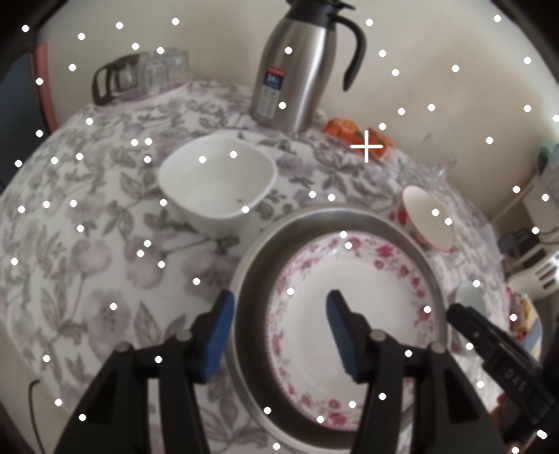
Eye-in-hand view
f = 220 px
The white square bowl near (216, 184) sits 10 in from the camera.
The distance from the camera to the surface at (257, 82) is 12 in.
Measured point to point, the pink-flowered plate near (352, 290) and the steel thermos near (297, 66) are 13 in apart.
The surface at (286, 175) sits 12 in from the camera.
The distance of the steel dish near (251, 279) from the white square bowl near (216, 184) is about 6 in.
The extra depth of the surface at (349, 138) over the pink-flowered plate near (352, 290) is 6 in.
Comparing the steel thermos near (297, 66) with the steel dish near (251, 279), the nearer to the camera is the steel dish.
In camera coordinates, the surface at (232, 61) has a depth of 16 in.
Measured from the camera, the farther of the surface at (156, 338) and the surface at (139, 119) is the surface at (139, 119).
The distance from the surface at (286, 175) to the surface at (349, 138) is 7 in.
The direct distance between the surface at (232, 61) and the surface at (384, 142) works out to 17 in.
